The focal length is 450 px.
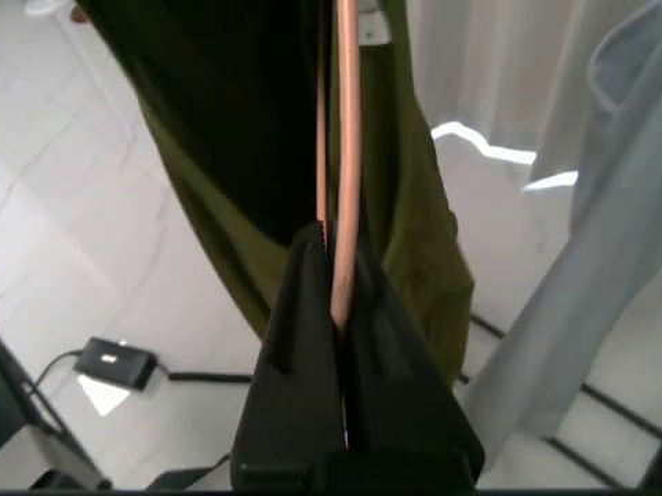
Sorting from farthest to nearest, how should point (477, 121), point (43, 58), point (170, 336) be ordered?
point (43, 58) > point (477, 121) > point (170, 336)

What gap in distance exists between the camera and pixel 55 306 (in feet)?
4.171

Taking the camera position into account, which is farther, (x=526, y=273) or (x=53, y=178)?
(x=53, y=178)

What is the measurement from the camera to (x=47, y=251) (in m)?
1.412

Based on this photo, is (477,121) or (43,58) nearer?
(477,121)

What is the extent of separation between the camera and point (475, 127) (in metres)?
1.449

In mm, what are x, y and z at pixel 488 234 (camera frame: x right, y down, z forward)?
(426, -36, 1253)

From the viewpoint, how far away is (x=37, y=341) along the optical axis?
1.205 metres

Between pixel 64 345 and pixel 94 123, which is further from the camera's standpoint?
pixel 94 123

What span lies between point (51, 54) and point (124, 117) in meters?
0.918

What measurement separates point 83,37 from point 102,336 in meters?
1.922

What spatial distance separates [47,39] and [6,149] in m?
0.961

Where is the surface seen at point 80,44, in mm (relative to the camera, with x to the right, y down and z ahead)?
(-1336, -1089, 2245)

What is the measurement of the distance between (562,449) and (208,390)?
2.524ft

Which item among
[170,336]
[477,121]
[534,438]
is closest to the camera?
[534,438]

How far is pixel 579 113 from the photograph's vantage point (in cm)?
116.4

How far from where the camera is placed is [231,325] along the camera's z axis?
3.823 ft

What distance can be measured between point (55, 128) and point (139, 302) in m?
1.110

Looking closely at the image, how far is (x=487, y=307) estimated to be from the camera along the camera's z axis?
1.125 m

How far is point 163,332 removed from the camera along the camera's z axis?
46.23 inches

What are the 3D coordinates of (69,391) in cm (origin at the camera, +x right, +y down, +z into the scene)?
(-68.4, 37.8, 110.0)

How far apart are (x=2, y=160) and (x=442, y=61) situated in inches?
70.29

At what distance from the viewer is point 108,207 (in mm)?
1495
